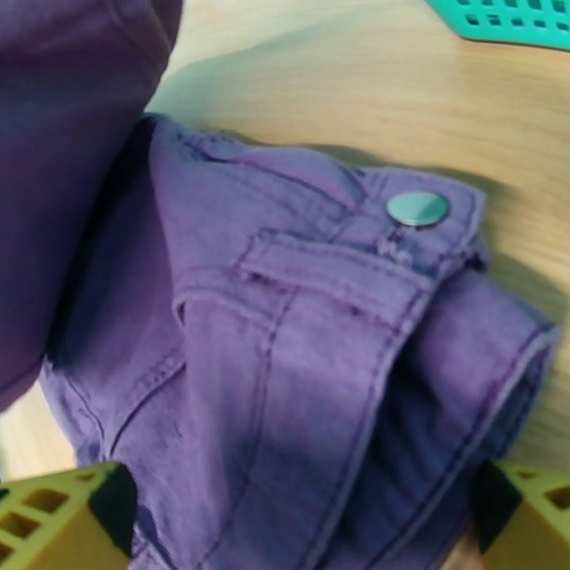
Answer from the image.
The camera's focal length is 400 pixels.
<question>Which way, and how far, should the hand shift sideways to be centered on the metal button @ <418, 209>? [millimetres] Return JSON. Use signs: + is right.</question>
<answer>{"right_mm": 30}</answer>
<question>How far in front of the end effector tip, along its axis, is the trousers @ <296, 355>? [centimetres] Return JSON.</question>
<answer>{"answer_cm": 3.1}</answer>
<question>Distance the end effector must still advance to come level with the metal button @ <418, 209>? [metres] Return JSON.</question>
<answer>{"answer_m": 0.051}</answer>
